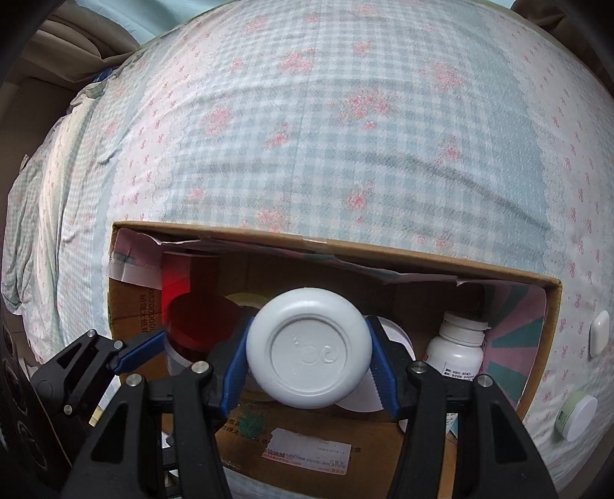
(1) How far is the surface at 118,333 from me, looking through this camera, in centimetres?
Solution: 15.3
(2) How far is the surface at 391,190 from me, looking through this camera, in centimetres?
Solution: 18.1
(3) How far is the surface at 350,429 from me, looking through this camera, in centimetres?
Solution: 16.5
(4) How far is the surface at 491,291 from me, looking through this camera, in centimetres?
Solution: 14.7
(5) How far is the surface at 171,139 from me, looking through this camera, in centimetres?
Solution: 24.9
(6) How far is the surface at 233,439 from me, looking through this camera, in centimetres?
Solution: 14.5
